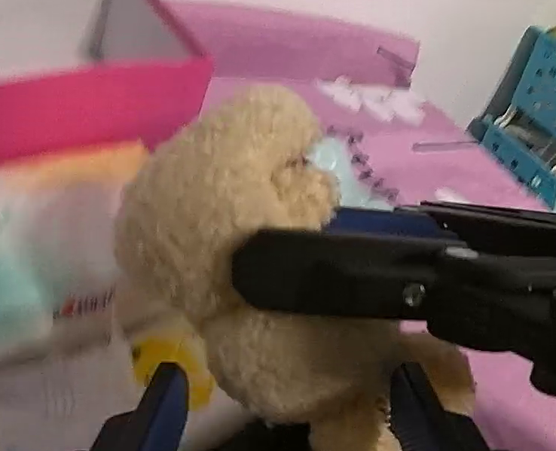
From the camera's viewpoint, the closer of the point at (360, 127) and the teddy seen at (231, 237) is the teddy seen at (231, 237).
From the camera's viewpoint, the closer of the point at (516, 287) and the cloth seen at (307, 34) is the point at (516, 287).
From the camera's viewpoint, the closer of the point at (242, 243) and the point at (77, 159) is the point at (242, 243).
From the camera's viewpoint, the closer of the point at (336, 253) and the point at (5, 100) is the point at (336, 253).
From where the picture was taken, the point at (45, 239) is about 17.3 cm away.
The vector from the cloth seen at (307, 34) to the point at (336, 253) has a length of 45.7 cm.
